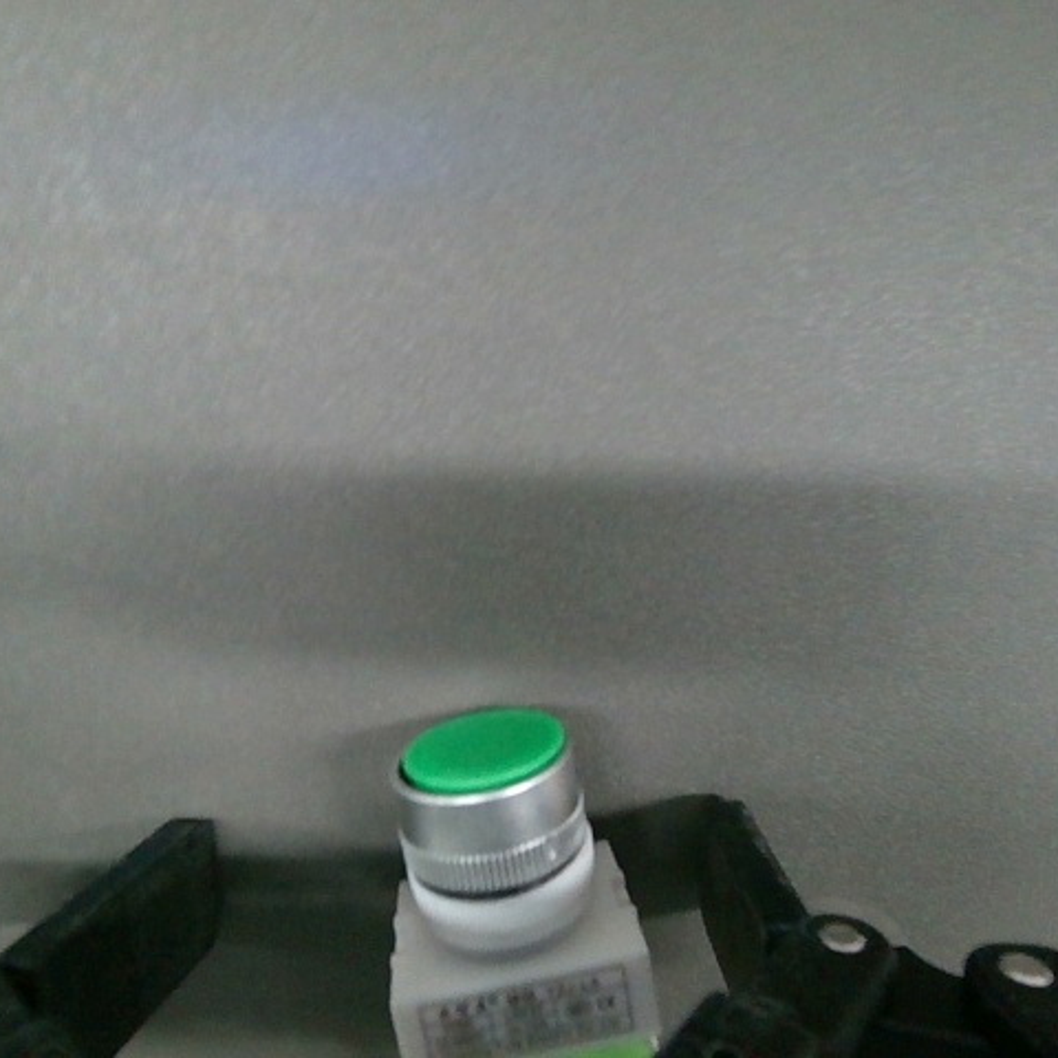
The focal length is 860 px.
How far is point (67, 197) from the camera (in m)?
0.123
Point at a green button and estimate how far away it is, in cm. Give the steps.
Position in the image: (483, 750)
Edge pixels: (406, 777), (561, 725)
Size in the image = √((561 - 406)² + (777 - 725)²) = 163 px
True size ≈ 2.5 cm
Distance from the camera = focal length × true size / size in the image = 860 × 2.5 / 163 = 13.2 cm
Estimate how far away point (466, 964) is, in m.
0.122
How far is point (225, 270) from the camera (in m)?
0.126
